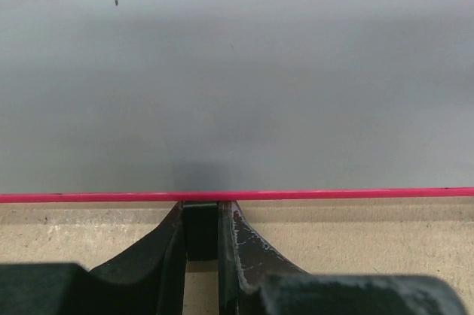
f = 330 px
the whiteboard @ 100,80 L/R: left
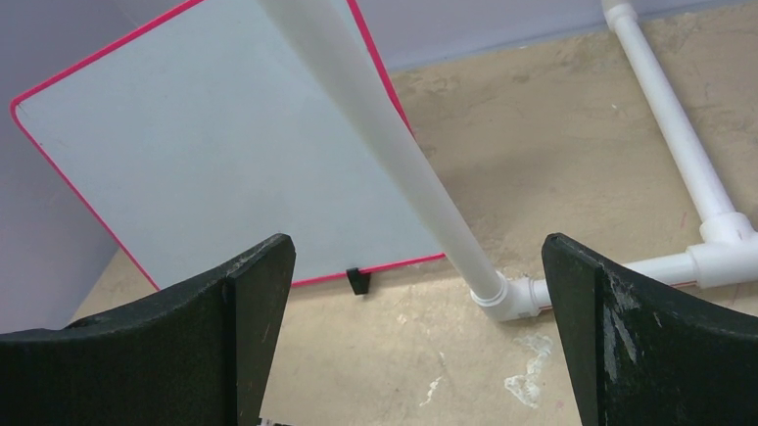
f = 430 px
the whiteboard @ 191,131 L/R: left
